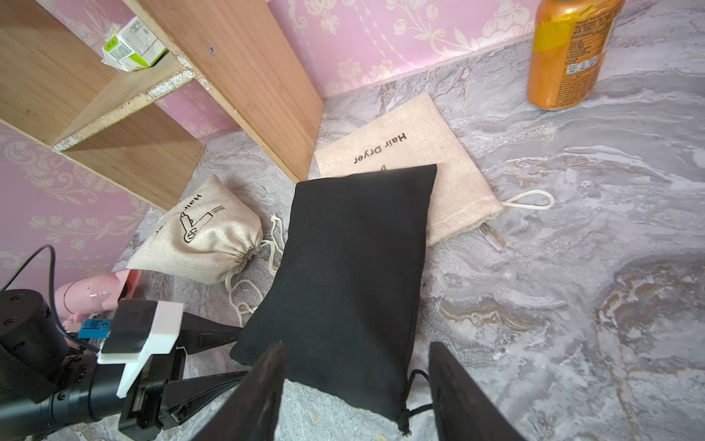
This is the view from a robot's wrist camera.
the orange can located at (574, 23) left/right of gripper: right
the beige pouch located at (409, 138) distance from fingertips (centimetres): 33.6
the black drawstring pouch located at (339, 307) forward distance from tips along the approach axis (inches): 4.0
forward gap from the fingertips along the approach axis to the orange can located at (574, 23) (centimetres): 21.1
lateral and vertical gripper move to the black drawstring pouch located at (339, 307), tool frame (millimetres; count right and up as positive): [-14, -78]
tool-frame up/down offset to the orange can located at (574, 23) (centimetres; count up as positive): 13.4
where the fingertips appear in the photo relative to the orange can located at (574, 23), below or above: below
